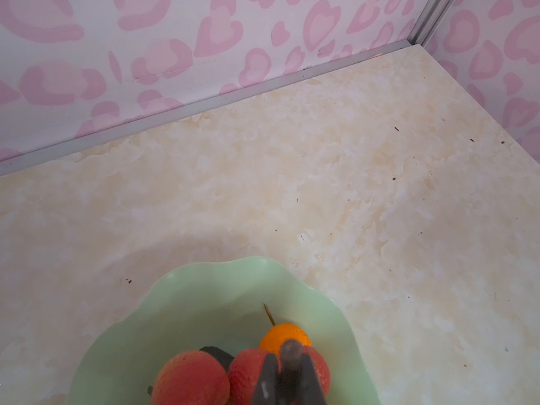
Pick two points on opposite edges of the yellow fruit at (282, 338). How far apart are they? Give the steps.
Physical span ≈ 4.0 cm
Edges: (259, 345), (304, 332)
Span in pixels = √((304 − 259)² + (345 − 332)²) = 47 px
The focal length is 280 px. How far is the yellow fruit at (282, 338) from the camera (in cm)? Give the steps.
Distance = focal length × physical span ÷ span in pixels = 280 × 4.0 ÷ 47 = 23.8 cm
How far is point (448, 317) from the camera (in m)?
0.328
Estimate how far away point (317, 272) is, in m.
0.318
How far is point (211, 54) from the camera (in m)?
0.369
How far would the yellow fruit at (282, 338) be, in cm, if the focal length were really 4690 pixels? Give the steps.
Distance = focal length × physical span ÷ span in pixels = 4690 × 4.0 ÷ 47 = 399.1 cm
